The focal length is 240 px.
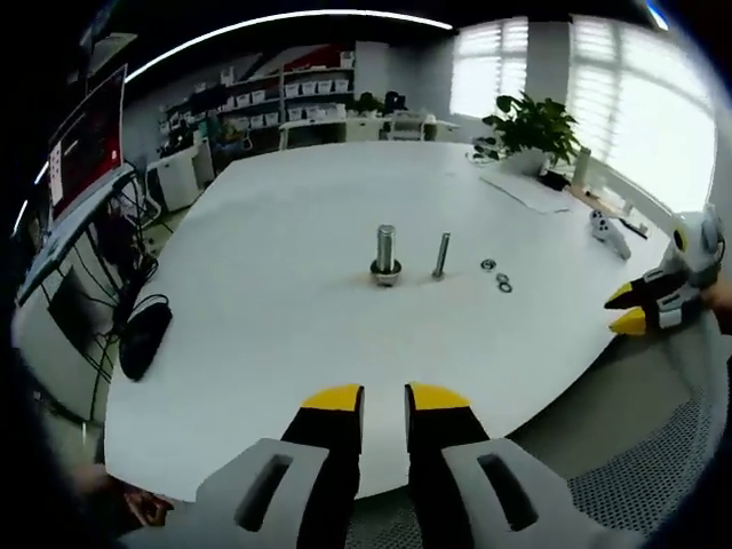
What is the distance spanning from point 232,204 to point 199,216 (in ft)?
0.293

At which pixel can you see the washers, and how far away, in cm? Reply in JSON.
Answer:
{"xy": [501, 278], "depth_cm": 29.1}

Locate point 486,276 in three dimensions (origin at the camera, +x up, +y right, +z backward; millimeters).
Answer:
(3, 140, -293)

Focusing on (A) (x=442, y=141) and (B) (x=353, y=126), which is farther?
(A) (x=442, y=141)

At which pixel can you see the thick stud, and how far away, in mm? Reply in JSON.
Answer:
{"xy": [387, 253], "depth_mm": 261}

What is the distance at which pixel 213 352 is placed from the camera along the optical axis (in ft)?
0.646

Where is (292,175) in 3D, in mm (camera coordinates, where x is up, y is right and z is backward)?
(291, -244, -606)

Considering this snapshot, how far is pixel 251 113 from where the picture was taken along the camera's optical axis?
12.186ft

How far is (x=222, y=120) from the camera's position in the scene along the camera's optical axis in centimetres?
352.9

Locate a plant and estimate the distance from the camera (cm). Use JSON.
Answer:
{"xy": [528, 124], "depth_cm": 64.0}

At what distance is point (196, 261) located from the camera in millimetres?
311

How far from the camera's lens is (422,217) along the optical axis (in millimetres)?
409

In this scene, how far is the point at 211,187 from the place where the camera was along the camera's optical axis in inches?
23.88

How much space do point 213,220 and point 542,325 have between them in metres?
0.602

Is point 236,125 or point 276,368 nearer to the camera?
point 276,368

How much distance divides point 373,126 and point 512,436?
10.384 ft

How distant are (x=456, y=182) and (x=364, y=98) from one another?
3.370 m

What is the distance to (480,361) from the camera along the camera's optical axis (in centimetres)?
20.1

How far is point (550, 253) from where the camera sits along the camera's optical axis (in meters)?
0.344

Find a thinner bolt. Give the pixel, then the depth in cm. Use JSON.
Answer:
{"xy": [442, 255], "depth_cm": 26.8}

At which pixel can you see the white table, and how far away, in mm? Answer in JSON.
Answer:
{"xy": [286, 343], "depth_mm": 214}

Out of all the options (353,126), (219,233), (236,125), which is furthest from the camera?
(236,125)
